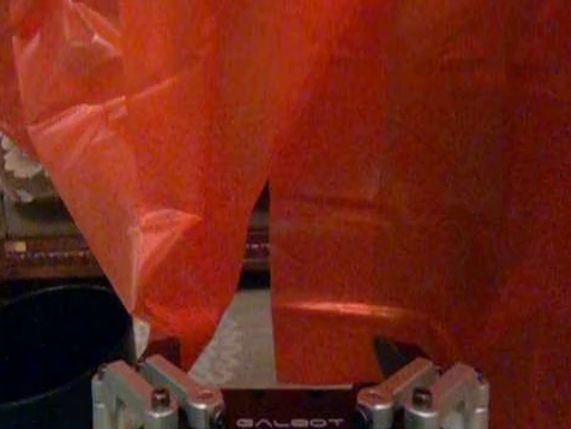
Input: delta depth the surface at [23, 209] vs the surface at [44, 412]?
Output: Roughly 58.9 centimetres
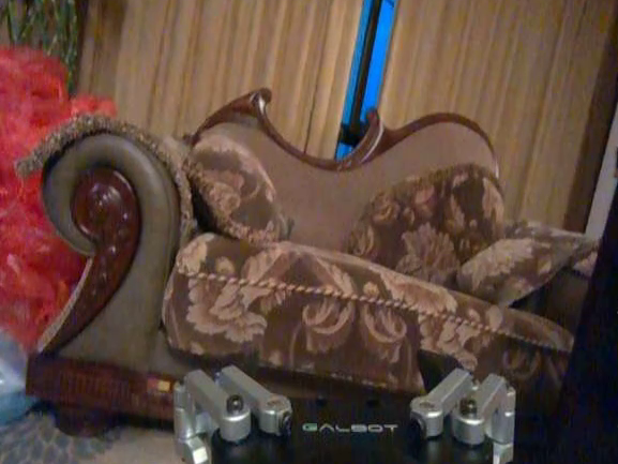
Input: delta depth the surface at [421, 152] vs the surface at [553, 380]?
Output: Roughly 89.2 centimetres
